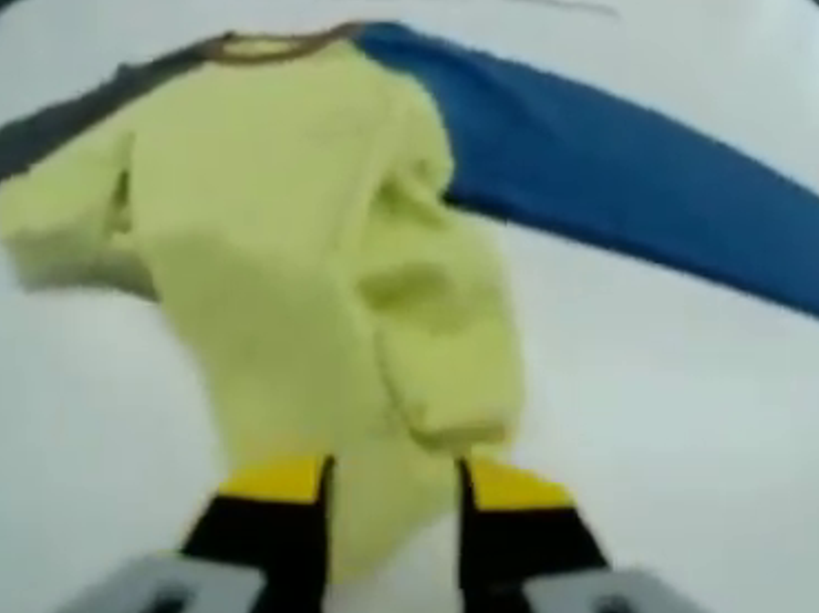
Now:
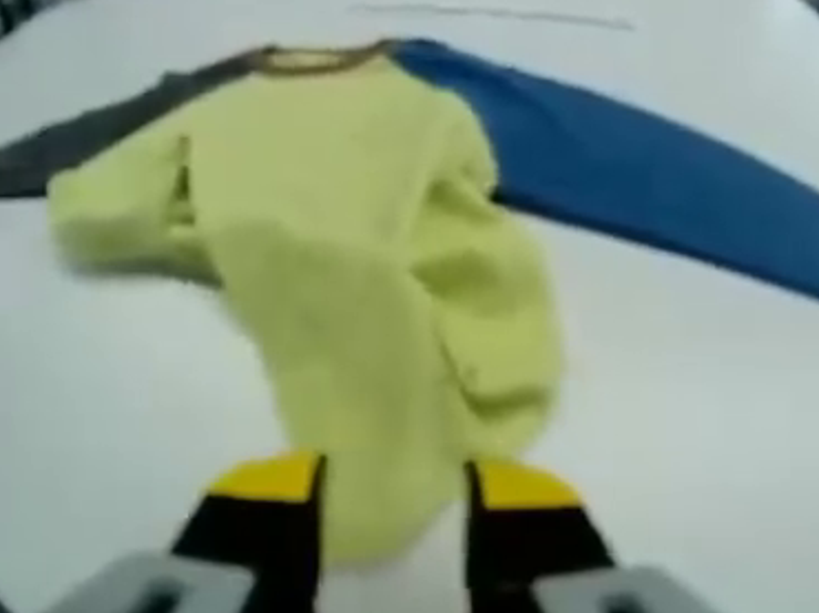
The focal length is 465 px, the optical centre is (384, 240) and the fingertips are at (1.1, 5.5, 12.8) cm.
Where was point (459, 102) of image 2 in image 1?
[418, 92]
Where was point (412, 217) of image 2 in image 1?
[359, 223]
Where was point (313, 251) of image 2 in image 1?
[252, 262]
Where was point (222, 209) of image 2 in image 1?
[162, 216]
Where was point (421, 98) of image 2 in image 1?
[378, 87]
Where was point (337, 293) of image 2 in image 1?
[276, 309]
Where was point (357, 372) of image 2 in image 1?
[295, 399]
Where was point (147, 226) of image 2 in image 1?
[88, 234]
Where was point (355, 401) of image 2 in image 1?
[292, 430]
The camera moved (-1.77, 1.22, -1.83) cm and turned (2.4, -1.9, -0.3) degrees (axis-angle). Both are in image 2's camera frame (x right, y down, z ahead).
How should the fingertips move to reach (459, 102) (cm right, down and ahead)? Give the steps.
In image 1: (418, 92)
Lens distortion: small
With the camera's turn undone = (418, 92) rotated by (-2.4, 1.9, 0.3) degrees = (434, 113)
Disparity in x = 434 - 459 = -25 px
Pixels from centre = 434 - 384 = 50 px
Depth = (focal length * move right - pixels from centre * move ahead) / disparity = (465 * (-1.77) - 50 * (-1.83)) / (-25) = (-823.05 - (-91.5)) / (-25) = -731.55 / (-25) = 29.3 cm
Right of the camera: about 4.9 cm
Down from the camera: about -9.1 cm
From the fingertips = (right, down, depth) - fingertips = (4.9, -9.1, 29.3) - (1.1, 5.5, 12.8) = (3.8, -14.6, 16.5) cm
Between the fingers? no
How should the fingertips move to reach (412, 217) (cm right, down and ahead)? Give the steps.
In image 1: (359, 223)
Lens distortion: small
With the camera's turn undone = (359, 223) rotated by (-2.4, 1.9, 0.3) degrees = (374, 242)
Disparity in x = 374 - 412 = -38 px
Pixels from centre = 374 - 384 = -10 px
Depth = (focal length * move right - pixels from centre * move ahead) / disparity = (465 * (-1.77) - (-10) * (-1.83)) / (-38) = (-823.05 - 18.3) / (-38) = -841.35 / (-38) = 22.1 cm
Right of the camera = (x - centre x) * depth / focal length = (412 - 384) * 22.1 / 465 = 1.3 cm
Down from the camera = (y - centre y) * depth / focal length = (217 - 240) * 22.1 / 465 = -1.1 cm
From the fingertips = (right, down, depth) - fingertips = (1.3, -1.1, 22.1) - (1.1, 5.5, 12.8) = (0.2, -6.6, 9.3) cm
Between the fingers? no
